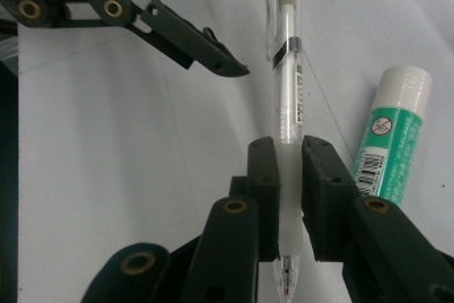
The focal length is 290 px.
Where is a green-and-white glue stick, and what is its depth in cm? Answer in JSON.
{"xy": [382, 166], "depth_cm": 12.9}
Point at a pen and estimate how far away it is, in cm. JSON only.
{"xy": [288, 117], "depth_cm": 9.0}
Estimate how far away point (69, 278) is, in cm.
15.8
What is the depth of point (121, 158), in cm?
17.7
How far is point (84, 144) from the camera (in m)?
0.18
